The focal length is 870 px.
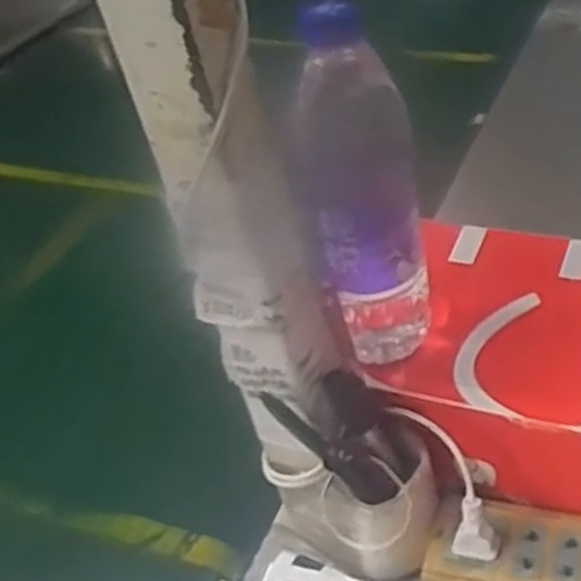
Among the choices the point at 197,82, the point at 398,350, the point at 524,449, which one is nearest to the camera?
the point at 197,82

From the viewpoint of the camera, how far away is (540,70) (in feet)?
3.971

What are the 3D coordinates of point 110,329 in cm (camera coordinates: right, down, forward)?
(-25.3, 5.0, 134.8)

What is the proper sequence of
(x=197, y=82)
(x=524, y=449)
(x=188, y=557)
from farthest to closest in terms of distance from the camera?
(x=188, y=557) → (x=524, y=449) → (x=197, y=82)

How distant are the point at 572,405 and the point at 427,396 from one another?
0.273ft

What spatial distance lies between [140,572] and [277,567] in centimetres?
12.5

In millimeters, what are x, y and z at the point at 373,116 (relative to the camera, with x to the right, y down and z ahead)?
(44, -94, 463)

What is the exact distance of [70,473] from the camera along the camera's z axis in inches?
55.55

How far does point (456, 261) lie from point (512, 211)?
0.731 meters

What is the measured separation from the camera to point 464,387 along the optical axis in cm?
52.0

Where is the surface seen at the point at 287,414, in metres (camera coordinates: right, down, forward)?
(0.001, 0.066, 0.495)

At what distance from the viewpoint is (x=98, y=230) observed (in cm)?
121.0

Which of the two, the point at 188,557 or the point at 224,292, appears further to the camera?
the point at 188,557

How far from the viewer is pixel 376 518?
0.510 meters

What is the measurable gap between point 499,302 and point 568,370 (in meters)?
0.076

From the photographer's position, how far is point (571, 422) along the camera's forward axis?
1.588 feet

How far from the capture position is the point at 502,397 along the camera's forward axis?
51.2 cm

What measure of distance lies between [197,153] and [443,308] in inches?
9.57

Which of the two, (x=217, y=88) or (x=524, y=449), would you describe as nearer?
(x=217, y=88)

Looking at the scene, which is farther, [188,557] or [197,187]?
[188,557]

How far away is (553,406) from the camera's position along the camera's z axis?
19.52 inches

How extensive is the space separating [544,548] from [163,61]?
339 mm

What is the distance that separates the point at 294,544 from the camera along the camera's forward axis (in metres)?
0.582
